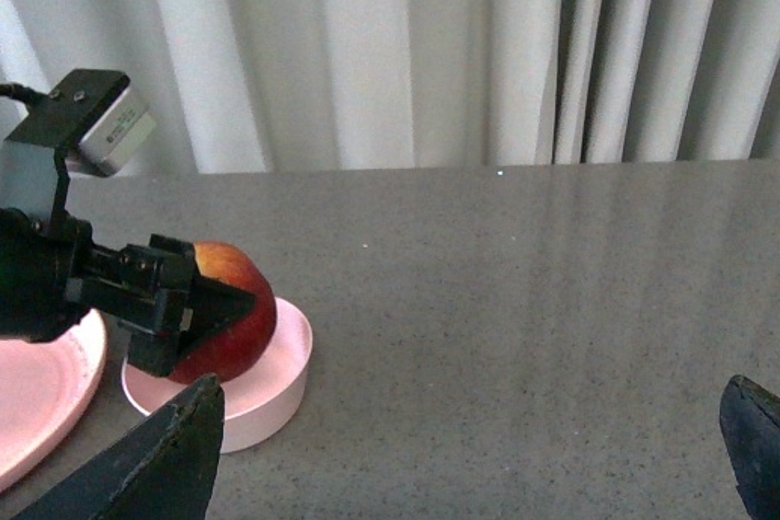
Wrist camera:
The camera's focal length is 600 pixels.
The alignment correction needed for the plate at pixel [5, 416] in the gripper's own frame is 0.281 meters to the left and 0.215 meters down.
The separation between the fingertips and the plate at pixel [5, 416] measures 0.410 meters.
